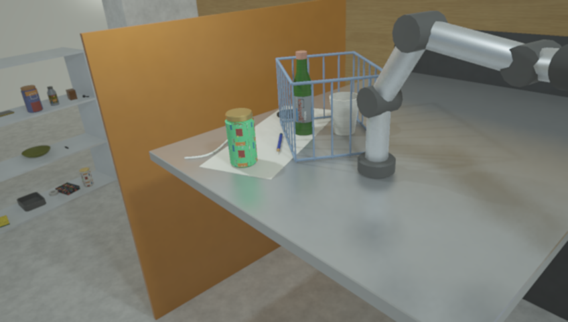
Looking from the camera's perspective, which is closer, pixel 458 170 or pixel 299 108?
pixel 458 170

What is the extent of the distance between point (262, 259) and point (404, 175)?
1.250 metres

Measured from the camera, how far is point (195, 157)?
107.6cm

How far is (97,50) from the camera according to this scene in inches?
49.49

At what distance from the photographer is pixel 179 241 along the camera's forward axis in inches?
66.00

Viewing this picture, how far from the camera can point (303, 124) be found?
1157 mm

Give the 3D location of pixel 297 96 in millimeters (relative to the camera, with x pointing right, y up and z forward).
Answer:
(38, 178, 1125)

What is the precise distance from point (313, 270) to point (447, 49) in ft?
4.674

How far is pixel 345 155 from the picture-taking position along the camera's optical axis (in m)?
1.028

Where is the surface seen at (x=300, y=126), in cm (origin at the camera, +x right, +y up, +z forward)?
(4.7, 9.8, 116.2)

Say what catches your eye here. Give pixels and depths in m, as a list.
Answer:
- cup (343,113): 1.120 m
- jar (241,137): 0.966 m
- bottle (303,96): 1.122 m

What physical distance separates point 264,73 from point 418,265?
1.223 meters

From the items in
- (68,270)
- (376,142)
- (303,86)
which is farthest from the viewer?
(68,270)

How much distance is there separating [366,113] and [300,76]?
29.6cm

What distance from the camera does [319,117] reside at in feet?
4.218

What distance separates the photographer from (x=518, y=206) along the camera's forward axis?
79.4 centimetres

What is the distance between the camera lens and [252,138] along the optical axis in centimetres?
98.2

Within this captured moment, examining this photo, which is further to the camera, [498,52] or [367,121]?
[367,121]
